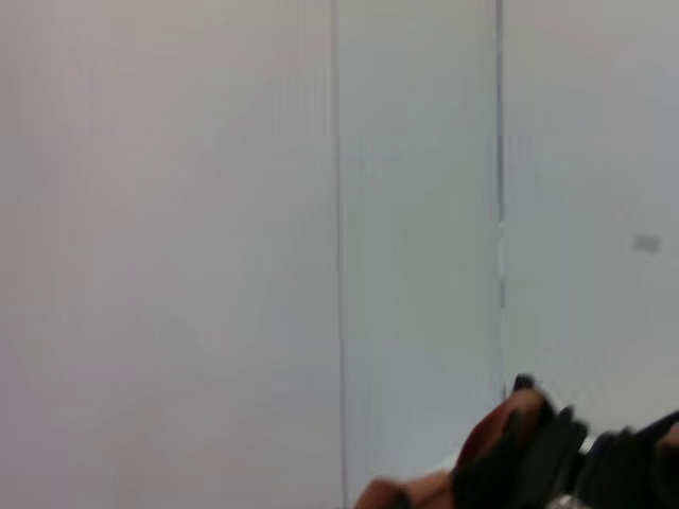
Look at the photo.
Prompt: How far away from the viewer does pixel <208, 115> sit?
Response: 20.4 in.

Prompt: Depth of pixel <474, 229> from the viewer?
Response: 35.1 in.

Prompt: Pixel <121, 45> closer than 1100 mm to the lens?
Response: Yes.

